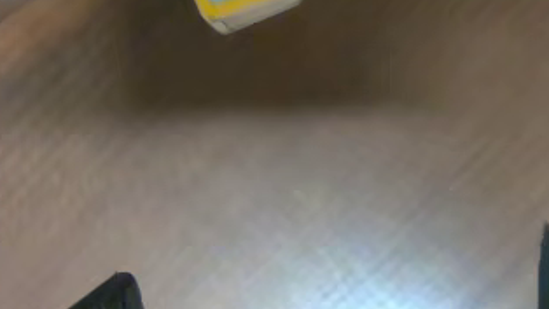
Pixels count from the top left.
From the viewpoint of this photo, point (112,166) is 19.4 centimetres away.
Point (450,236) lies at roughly 19.1 centimetres from the camera.
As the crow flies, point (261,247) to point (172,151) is 4.4 centimetres.
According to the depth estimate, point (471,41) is 18.7 centimetres from the camera.
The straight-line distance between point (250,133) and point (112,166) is 4.7 centimetres.
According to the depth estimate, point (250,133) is 19.2 centimetres from the camera.
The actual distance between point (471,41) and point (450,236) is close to 6.8 centimetres.
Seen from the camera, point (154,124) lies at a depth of 19.3 centimetres.
